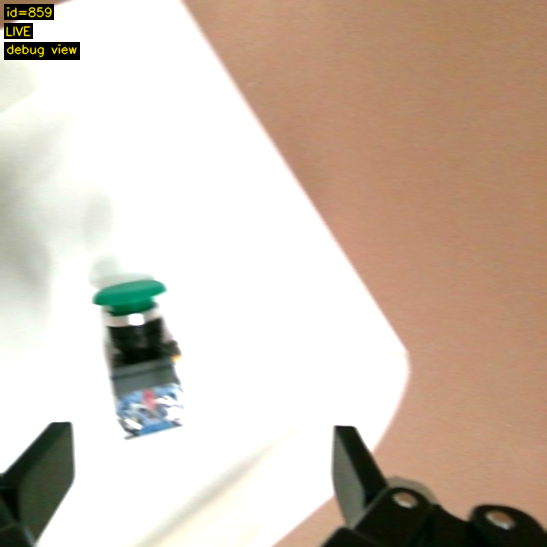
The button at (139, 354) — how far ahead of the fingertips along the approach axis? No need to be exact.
8 centimeters
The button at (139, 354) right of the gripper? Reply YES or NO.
NO
